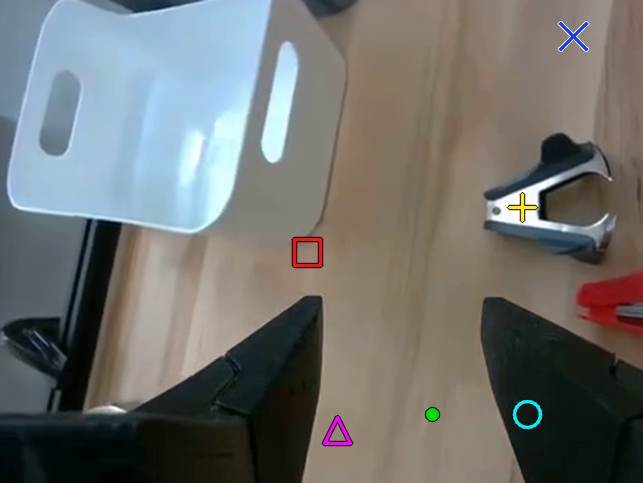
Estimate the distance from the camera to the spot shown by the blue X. Around 21.8 cm.
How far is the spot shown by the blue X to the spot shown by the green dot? Around 19.4 cm, point to point.
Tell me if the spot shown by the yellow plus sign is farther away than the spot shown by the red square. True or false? false
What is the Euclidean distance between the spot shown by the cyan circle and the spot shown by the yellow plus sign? Close to 14.0 cm.
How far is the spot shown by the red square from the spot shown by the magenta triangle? The distance is about 10.0 cm.
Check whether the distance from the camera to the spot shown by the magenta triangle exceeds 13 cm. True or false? true
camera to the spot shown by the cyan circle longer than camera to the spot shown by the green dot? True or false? false
